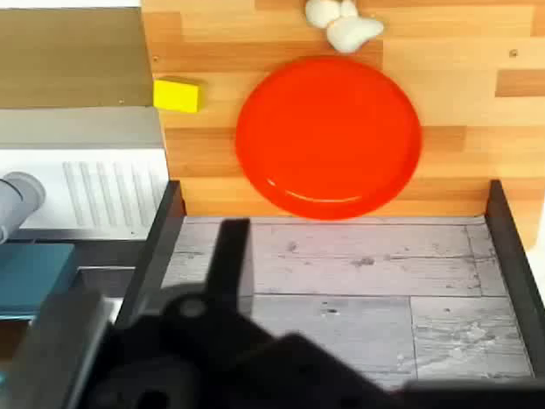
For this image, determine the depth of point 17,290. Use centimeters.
66.8
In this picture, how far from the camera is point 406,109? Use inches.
24.1
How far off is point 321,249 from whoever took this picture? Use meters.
0.658
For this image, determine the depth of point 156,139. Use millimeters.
703
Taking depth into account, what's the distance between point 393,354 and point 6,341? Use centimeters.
40.5
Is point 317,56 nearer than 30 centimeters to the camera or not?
nope
